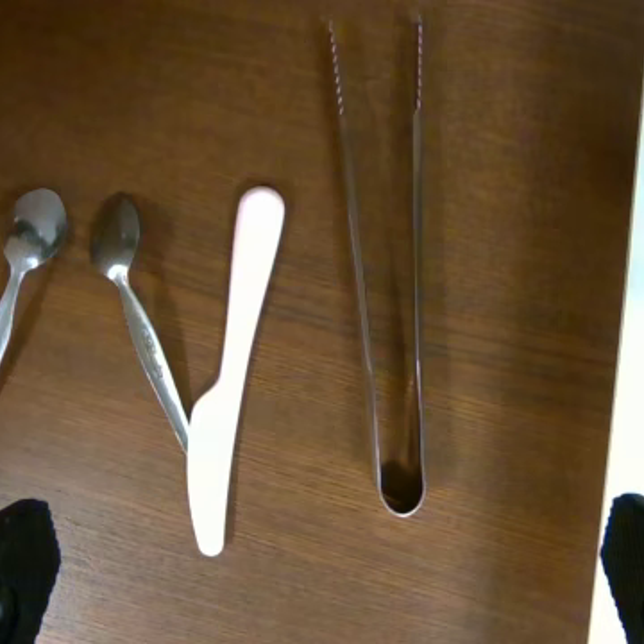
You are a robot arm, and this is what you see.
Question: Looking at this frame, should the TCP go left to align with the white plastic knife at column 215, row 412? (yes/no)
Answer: yes

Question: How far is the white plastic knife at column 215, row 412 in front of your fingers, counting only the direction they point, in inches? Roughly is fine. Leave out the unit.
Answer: 6

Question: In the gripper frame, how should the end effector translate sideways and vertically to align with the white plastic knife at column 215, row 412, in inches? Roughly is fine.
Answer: left by 2 and down by 3

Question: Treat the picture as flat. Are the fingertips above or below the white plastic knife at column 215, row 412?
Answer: below

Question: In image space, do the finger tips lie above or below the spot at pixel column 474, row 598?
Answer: above

